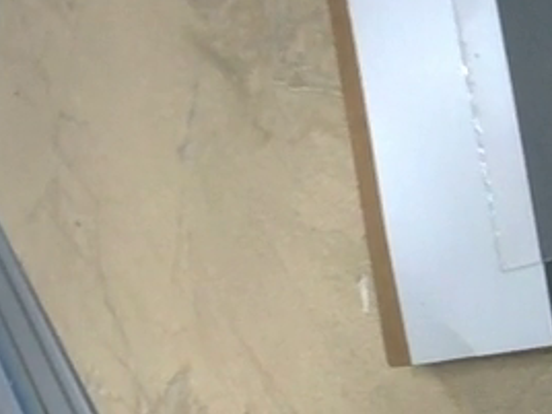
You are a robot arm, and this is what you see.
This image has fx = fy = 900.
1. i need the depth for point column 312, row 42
0.196 m.
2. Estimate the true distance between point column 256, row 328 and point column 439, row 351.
0.075 m.
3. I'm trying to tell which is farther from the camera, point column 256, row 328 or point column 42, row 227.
Point column 42, row 227.
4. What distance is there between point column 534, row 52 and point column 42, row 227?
0.287 m.
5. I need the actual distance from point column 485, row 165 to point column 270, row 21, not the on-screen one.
0.081 m.
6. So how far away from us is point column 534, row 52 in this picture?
0.136 m.
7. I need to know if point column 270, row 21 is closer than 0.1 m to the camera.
No.
